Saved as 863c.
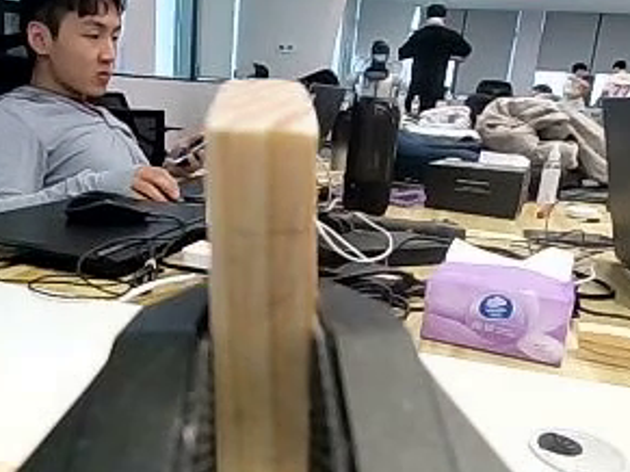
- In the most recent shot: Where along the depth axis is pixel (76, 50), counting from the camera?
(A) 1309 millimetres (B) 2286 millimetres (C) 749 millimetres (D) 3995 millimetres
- (A) 1309 millimetres
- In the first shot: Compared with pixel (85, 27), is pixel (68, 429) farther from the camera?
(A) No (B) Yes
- (A) No
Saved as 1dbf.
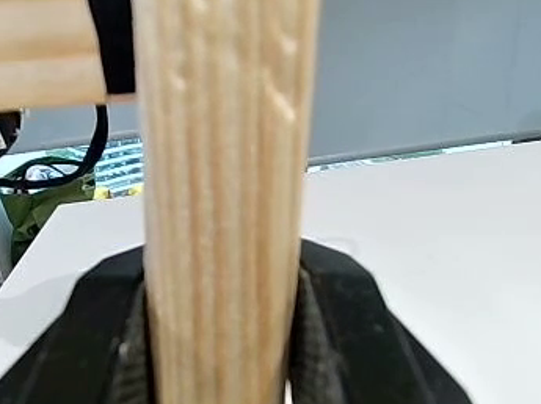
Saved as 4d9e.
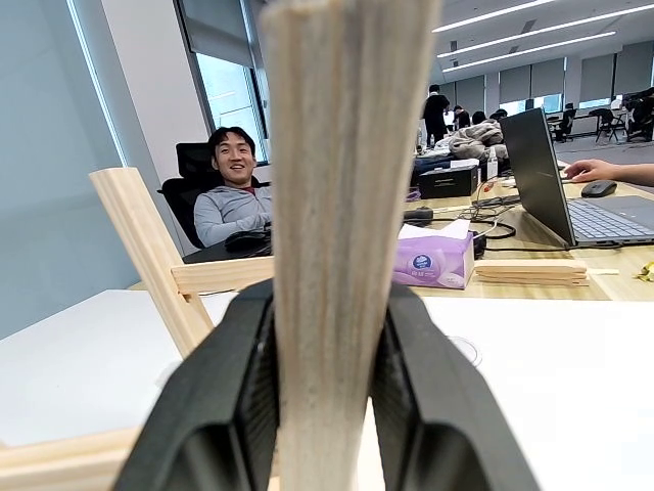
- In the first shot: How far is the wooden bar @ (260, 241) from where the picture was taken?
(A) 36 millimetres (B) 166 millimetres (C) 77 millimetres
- (C) 77 millimetres
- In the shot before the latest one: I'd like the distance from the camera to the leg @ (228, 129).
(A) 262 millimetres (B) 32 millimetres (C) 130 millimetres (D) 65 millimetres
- (D) 65 millimetres
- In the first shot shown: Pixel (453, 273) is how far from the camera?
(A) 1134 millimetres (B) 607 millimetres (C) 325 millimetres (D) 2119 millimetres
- (B) 607 millimetres
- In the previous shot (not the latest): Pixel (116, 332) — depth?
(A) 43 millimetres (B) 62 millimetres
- (B) 62 millimetres
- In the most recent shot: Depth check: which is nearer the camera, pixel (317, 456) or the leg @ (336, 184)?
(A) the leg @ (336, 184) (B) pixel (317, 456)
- (A) the leg @ (336, 184)
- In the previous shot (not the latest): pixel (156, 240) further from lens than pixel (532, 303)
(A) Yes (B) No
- (B) No
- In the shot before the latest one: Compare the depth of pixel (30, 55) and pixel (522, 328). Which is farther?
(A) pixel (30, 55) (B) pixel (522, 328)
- (B) pixel (522, 328)
